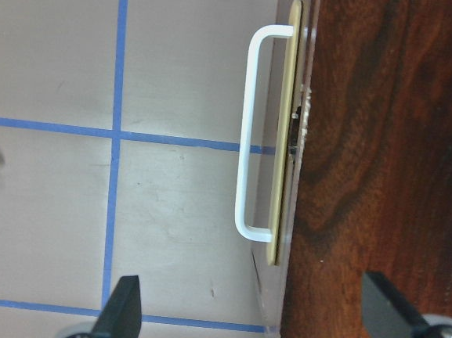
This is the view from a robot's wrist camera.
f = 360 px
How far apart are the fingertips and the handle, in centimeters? 13
